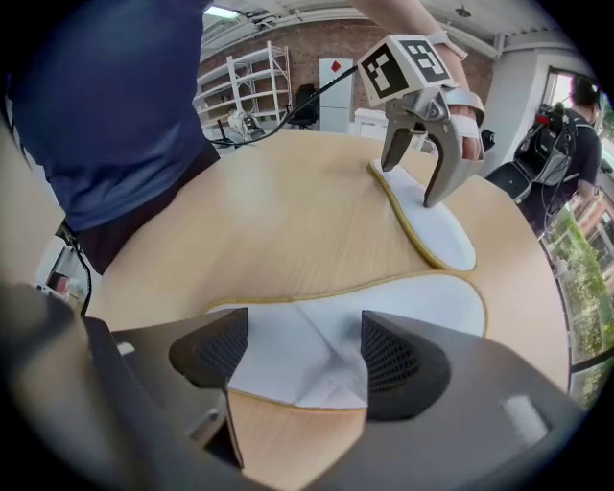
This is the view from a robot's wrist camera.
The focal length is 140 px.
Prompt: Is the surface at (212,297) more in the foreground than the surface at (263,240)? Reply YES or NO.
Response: YES

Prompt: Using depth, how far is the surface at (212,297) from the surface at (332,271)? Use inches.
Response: about 5.2 in

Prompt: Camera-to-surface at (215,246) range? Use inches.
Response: about 6.9 in

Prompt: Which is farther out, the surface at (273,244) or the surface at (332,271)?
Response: the surface at (273,244)

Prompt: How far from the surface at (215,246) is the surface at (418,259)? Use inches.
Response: about 10.1 in

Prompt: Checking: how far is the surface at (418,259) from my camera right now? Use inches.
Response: about 5.7 in

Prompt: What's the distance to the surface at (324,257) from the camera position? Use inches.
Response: about 6.2 in

